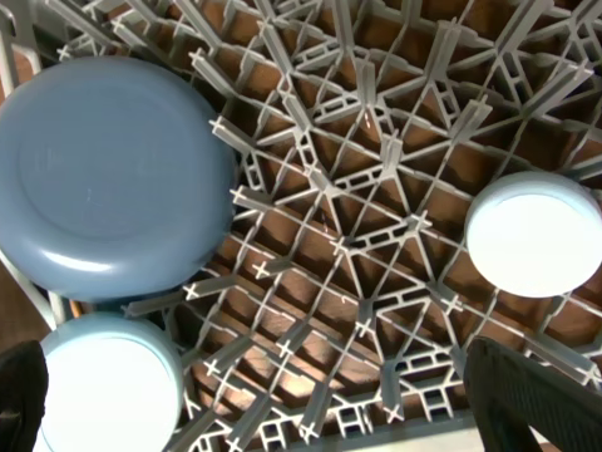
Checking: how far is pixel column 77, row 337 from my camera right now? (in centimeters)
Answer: 25.4 centimeters from the camera.
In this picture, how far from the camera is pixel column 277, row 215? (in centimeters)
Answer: That's 35.6 centimeters.
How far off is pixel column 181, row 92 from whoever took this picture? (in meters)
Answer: Around 0.297 meters.
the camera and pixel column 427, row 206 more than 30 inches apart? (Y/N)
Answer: N.
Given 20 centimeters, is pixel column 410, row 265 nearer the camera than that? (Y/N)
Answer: N.
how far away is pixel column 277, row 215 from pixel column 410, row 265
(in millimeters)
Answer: Somewhere around 116 millimeters.
